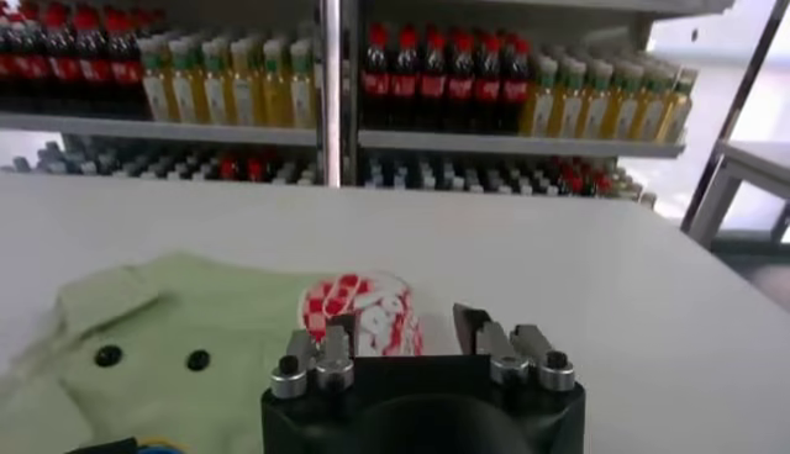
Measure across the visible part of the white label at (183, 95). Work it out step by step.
Real span ≈ 10.8 cm
Edge pixels: (180, 78), (189, 123)
Span in pixels = √((189 − 180)² + (123 − 78)²) = 46 px
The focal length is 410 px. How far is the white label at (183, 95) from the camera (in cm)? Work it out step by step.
Distance = focal length × real span ÷ span in pixels = 410 × 10.8 ÷ 46 = 96.3 cm
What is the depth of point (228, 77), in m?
1.02
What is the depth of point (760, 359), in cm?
32.5
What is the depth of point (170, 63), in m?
1.02
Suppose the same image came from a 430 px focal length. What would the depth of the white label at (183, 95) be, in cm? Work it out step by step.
Distance = focal length × real span ÷ span in pixels = 430 × 10.8 ÷ 46 = 101.0 cm
